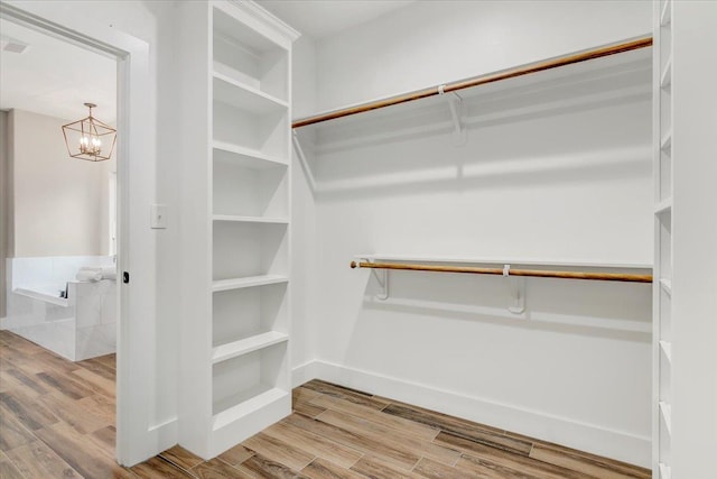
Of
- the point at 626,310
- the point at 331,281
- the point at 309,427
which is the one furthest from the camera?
the point at 331,281

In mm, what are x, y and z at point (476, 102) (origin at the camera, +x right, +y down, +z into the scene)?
(646, -747, 2096)

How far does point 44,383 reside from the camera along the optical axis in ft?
9.12

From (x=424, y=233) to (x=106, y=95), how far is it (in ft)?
12.3

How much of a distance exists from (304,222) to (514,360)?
1.56 metres

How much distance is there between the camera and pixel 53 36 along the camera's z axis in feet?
5.16

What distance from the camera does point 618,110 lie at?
5.74ft

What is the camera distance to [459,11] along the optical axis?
214 cm

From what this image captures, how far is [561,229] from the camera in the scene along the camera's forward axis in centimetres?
189

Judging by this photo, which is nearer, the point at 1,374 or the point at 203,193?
the point at 203,193

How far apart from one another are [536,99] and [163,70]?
1.86 meters

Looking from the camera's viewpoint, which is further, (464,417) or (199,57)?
(464,417)

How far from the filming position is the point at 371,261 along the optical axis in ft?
8.12

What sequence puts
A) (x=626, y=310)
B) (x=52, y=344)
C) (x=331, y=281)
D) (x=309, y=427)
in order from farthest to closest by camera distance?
(x=52, y=344)
(x=331, y=281)
(x=309, y=427)
(x=626, y=310)

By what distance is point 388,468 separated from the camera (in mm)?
1724

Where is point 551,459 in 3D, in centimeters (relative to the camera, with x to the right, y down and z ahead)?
(89, 102, 177)

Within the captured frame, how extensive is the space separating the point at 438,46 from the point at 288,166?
1.12m

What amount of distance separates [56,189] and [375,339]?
14.9 feet

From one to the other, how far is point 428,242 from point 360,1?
59.3 inches

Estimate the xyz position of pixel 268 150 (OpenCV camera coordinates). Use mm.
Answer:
(-550, -539, 2336)

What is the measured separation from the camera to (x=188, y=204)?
1.86 meters

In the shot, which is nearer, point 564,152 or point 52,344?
point 564,152

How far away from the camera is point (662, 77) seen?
4.29 ft
